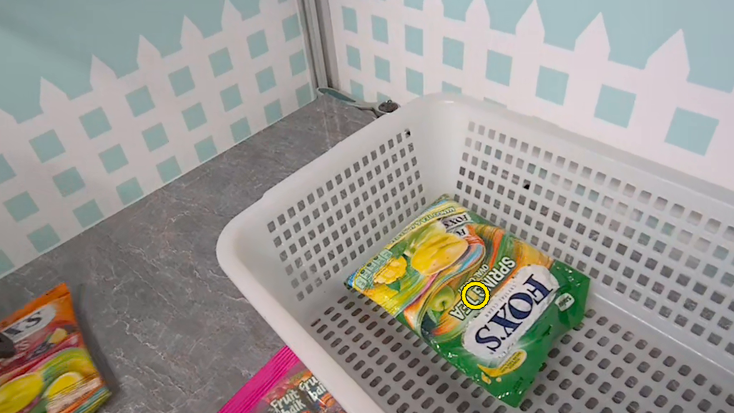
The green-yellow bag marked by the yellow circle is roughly 151mm across.
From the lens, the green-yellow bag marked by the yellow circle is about 388mm away.
